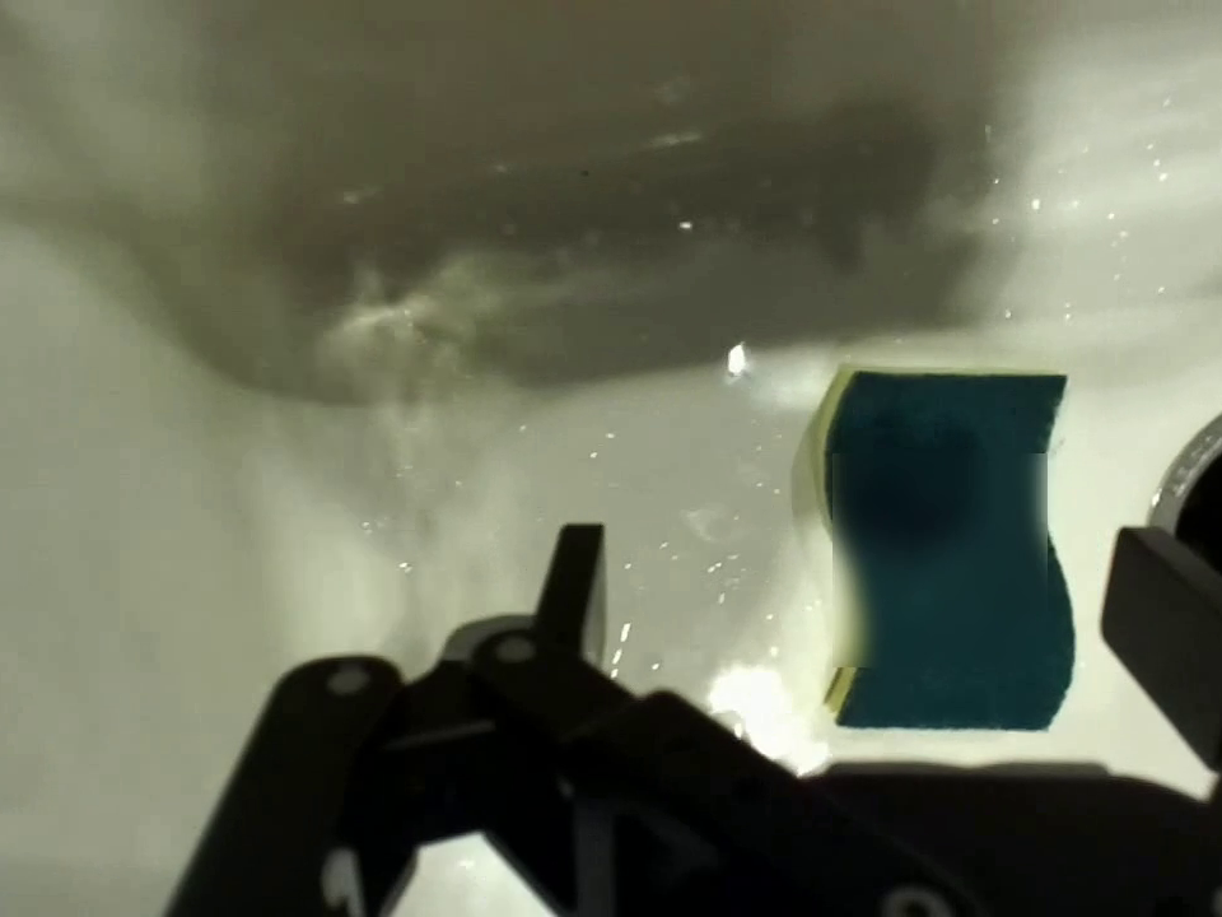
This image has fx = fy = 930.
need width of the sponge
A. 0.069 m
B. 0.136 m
A

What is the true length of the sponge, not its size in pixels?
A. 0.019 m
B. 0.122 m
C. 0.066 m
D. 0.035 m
B

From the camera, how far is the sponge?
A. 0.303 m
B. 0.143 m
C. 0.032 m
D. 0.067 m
A

